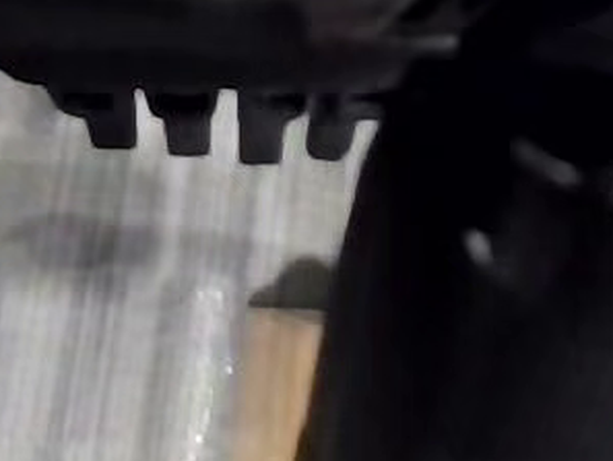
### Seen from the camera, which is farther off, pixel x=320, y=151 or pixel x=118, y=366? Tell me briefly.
Pixel x=118, y=366 sits farther back.

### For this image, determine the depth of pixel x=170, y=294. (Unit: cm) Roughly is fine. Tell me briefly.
Estimated at 69 centimetres.

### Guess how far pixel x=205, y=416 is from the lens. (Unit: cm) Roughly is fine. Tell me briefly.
I'd say 73 centimetres.

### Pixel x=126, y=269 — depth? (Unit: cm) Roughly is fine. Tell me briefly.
Estimated at 65 centimetres.

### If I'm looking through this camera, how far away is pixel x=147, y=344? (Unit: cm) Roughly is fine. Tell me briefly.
About 67 centimetres.

